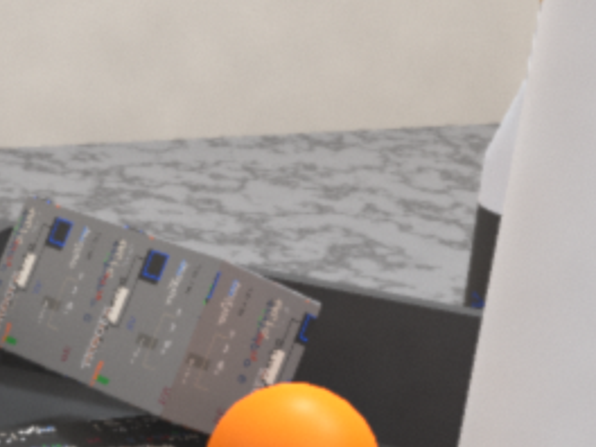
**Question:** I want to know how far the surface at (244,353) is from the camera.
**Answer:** 72.3 centimetres.

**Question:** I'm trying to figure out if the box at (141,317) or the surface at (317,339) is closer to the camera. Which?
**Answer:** The box at (141,317).

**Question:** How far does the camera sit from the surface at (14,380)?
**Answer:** 87.3 centimetres.

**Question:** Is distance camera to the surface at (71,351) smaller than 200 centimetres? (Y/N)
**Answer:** Y.

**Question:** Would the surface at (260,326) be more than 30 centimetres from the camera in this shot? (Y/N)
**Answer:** Y.

